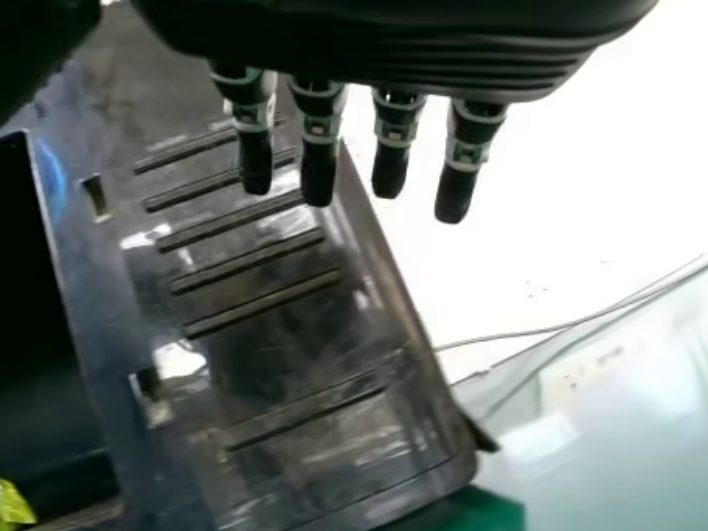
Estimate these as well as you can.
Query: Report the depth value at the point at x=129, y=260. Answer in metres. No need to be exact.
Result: The depth of the point at x=129, y=260 is 0.22 metres.
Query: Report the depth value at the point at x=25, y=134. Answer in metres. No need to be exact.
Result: The depth of the point at x=25, y=134 is 0.25 metres.
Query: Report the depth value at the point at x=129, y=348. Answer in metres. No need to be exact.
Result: The depth of the point at x=129, y=348 is 0.23 metres.
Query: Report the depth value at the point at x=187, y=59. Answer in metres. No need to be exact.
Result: The depth of the point at x=187, y=59 is 0.22 metres.
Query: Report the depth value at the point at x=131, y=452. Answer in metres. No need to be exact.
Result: The depth of the point at x=131, y=452 is 0.22 metres.
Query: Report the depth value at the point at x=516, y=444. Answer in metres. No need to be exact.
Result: The depth of the point at x=516, y=444 is 0.66 metres.
